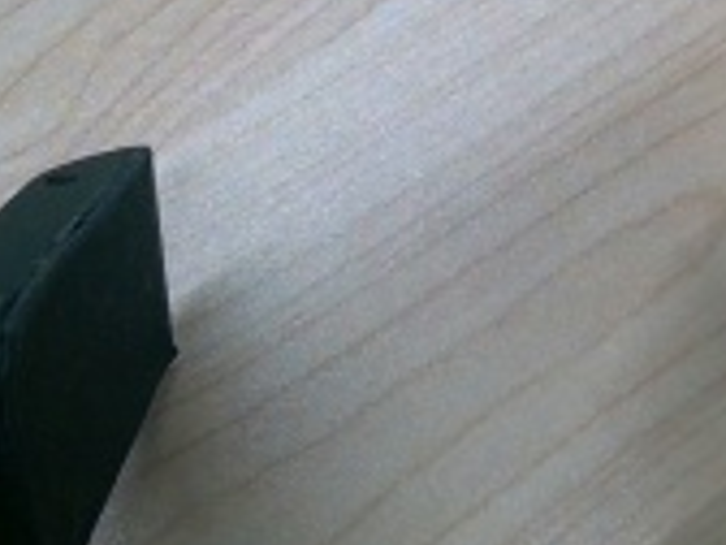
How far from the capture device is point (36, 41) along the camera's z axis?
12.3 centimetres

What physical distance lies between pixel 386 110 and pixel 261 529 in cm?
5.2

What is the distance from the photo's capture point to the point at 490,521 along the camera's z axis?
0.097m

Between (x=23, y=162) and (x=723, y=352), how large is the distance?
3.35 inches

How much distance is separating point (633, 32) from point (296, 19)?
0.044 metres

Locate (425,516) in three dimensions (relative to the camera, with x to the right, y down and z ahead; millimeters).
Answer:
(7, 25, 97)

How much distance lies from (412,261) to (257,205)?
0.065 feet

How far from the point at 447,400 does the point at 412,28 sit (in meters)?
0.050

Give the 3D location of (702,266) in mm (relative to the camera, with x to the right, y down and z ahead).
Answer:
(40, -1, 107)

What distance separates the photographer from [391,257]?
109 millimetres

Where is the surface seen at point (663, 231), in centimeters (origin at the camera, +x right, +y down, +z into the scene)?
(3.6, -0.5, 10.9)

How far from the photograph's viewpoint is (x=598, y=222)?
0.360ft

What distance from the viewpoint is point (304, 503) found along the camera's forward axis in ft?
0.323

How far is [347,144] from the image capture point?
0.378 feet

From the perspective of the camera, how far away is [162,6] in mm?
125

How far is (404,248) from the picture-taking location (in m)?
0.109

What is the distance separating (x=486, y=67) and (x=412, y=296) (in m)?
0.033

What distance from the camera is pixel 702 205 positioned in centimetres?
11.0
